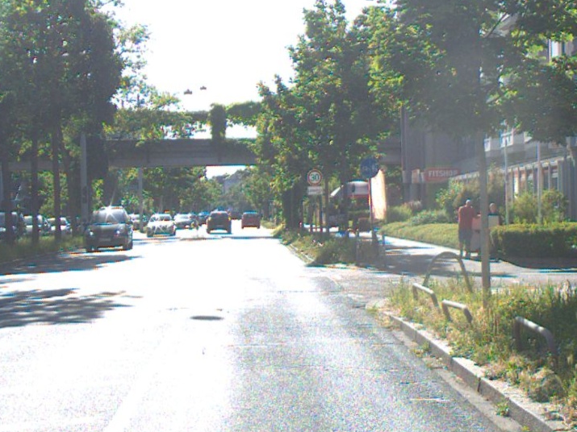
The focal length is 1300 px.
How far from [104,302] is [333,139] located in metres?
19.6

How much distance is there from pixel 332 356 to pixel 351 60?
26.0 metres

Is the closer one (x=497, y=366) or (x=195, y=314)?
(x=497, y=366)

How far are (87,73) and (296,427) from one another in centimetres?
4686

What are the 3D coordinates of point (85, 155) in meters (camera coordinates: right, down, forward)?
(-11.38, -3.22, 73.03)

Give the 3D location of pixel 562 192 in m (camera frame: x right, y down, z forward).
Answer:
(9.61, -0.80, 45.75)

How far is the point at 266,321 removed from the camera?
713 inches

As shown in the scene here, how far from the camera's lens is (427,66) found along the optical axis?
16.3m

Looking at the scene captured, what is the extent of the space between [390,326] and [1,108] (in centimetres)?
2944

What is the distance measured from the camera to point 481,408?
34.1ft

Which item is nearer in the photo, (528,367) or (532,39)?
(528,367)

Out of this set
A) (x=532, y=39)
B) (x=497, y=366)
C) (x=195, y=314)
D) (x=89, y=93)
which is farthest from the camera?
(x=89, y=93)

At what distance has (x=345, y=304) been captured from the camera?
2109cm

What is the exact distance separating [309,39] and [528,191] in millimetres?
9369

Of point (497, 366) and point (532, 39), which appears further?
point (532, 39)

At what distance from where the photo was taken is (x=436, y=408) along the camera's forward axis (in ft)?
34.6

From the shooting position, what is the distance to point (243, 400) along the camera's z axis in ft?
35.6

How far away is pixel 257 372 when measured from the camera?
12625 millimetres

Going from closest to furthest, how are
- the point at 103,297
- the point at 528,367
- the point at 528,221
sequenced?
the point at 528,367, the point at 103,297, the point at 528,221

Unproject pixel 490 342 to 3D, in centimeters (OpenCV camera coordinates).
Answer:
(197, 119, 1279)

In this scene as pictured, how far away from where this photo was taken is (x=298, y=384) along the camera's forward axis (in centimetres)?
1184

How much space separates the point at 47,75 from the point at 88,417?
41.0 metres

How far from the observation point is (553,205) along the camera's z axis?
144ft
